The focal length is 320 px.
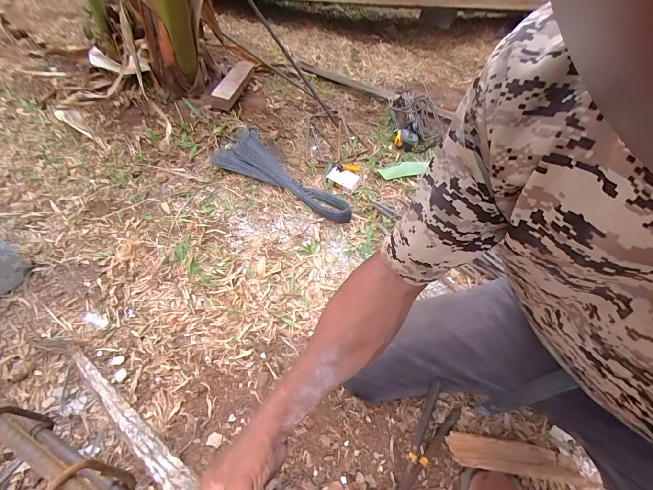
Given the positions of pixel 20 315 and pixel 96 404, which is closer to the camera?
pixel 96 404

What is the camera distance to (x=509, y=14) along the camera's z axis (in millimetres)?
2008

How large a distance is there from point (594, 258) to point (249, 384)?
57.9 centimetres

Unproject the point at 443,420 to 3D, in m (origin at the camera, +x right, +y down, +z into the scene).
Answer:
(0.223, 0.336, 0.615)

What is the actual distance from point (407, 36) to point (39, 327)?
2295 millimetres

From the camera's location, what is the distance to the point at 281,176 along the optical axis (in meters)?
0.961

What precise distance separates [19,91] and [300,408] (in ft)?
4.773

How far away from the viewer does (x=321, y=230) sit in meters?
0.867

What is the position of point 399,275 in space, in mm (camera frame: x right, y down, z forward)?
(84, 35, 366)

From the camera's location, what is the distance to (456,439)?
0.567 metres

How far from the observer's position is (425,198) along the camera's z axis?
32.6 cm

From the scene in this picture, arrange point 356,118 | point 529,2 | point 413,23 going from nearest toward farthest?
1. point 356,118
2. point 529,2
3. point 413,23

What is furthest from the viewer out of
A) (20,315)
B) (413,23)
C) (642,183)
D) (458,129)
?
(413,23)

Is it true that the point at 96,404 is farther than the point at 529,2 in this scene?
No

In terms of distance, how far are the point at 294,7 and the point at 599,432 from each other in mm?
2445

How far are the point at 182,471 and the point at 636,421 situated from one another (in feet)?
1.934

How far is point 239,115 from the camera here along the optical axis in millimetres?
1075

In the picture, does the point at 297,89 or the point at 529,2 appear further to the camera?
the point at 529,2

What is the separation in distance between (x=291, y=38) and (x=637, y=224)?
1886mm

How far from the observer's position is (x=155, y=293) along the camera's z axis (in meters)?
0.730

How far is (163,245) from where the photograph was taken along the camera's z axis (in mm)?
804

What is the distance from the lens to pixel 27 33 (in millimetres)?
1312

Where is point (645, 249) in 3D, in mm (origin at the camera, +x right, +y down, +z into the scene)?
(182, 2, 184)
